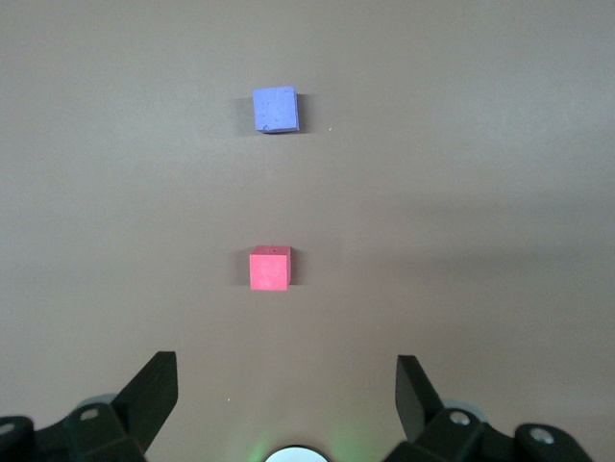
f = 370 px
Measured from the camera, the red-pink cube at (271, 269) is 59.4 cm away.
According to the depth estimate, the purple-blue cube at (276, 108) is 54.5 cm from the camera.
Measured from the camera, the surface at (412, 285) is 64.9 cm away.
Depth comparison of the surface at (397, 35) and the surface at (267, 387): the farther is the surface at (267, 387).
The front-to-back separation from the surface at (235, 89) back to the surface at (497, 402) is 9.0 cm.
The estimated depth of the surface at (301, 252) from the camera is 64.7 cm.
